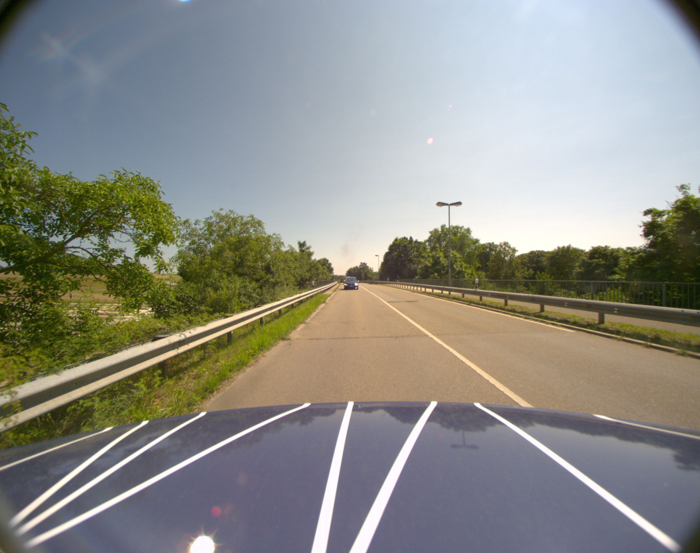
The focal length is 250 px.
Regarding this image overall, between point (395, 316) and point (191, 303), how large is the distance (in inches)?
376

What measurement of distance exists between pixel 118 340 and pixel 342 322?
662cm

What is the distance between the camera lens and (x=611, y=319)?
628 centimetres

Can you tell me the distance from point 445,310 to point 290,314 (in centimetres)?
623

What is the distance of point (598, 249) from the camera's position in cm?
4164

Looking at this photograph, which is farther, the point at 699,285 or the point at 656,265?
the point at 656,265

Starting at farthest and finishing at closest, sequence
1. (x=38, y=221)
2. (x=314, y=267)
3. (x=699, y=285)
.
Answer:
(x=314, y=267)
(x=699, y=285)
(x=38, y=221)

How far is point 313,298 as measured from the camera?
1679 cm

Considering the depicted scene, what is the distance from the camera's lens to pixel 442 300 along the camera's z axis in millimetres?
12325

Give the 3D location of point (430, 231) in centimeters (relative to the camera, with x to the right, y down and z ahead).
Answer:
(2417, -1462, 7564)

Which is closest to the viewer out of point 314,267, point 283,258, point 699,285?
point 699,285

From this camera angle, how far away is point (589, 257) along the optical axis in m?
42.1

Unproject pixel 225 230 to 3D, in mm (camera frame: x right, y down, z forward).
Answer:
(-8493, -3317, 16626)

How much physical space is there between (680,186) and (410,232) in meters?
53.9

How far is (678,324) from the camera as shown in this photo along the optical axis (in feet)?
19.1

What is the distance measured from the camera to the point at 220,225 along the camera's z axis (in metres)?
16.3

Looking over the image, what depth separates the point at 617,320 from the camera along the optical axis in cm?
620

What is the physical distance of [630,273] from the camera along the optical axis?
35.2 ft

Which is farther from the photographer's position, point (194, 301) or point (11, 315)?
point (194, 301)

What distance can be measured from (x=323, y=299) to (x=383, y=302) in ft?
18.6

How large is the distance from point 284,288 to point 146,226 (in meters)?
11.0

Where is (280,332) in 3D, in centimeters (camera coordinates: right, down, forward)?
(-191, 144, 667)
